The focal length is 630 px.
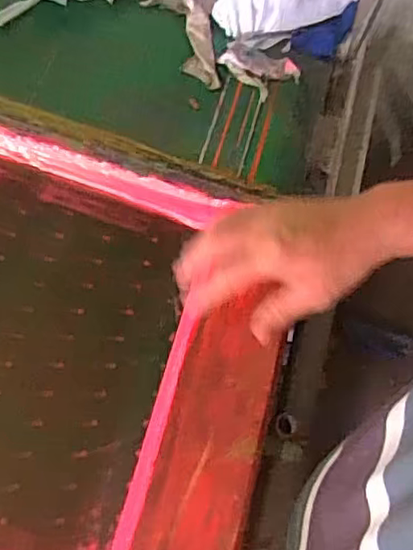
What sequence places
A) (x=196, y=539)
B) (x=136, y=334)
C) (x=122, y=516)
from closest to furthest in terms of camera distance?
1. (x=196, y=539)
2. (x=122, y=516)
3. (x=136, y=334)

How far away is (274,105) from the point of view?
781 millimetres

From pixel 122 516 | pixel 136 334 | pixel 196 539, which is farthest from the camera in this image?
pixel 136 334

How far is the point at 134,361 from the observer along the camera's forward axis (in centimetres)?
61.3

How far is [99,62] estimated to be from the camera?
2.600 ft

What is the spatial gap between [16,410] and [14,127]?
0.305 m

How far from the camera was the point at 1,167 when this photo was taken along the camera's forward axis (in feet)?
2.229

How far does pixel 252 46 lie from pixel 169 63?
4.38 inches

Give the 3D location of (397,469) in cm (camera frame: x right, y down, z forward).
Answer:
(11.1, 11.4, 37.7)

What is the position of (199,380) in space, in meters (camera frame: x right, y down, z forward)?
(-0.008, 0.096, 0.573)

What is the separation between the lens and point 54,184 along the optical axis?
2.233 feet

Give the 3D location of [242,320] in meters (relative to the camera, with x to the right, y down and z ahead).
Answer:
(0.032, 0.041, 0.574)

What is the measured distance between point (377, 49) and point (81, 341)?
57.3 centimetres

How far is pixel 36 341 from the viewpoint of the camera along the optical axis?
0.602 m

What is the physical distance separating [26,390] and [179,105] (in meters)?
0.435

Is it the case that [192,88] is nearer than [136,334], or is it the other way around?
[136,334]

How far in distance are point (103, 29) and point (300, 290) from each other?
0.479m

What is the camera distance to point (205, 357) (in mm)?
579

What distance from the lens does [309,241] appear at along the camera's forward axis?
0.503 meters

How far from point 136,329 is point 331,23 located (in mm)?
507

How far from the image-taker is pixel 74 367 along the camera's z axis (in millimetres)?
599

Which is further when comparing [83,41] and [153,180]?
[83,41]

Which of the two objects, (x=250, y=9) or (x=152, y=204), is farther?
(x=250, y=9)
